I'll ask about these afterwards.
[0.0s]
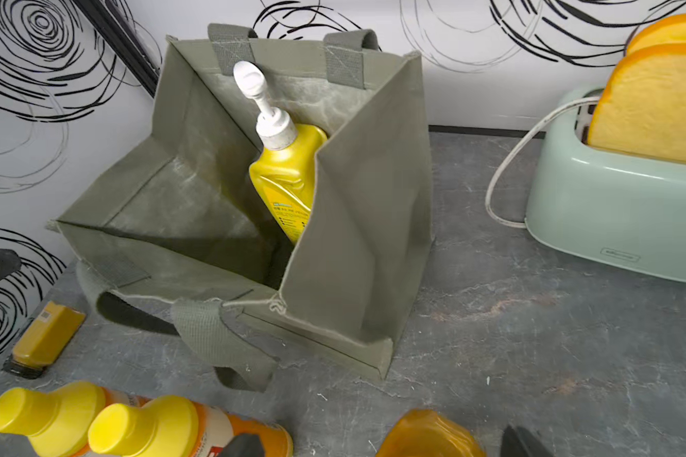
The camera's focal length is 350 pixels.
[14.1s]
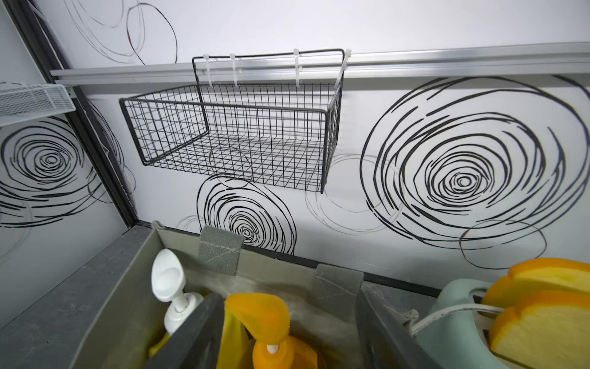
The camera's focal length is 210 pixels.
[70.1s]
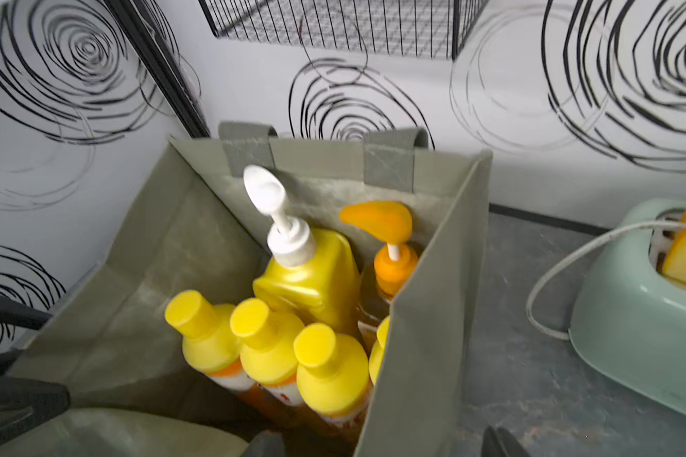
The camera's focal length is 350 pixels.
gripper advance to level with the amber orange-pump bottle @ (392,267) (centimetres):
16.7
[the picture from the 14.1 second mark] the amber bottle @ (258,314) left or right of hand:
left
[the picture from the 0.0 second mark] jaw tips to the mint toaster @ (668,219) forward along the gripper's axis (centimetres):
26.1
